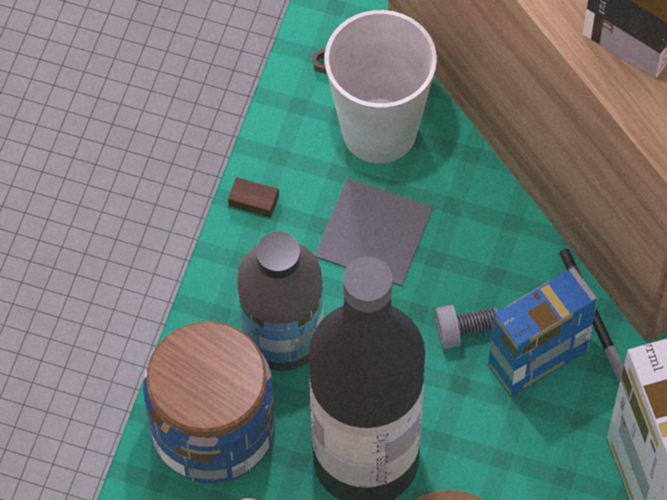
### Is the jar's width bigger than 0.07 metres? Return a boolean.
True

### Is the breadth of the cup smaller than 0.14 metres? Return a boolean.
True

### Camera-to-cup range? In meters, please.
About 1.96 metres.

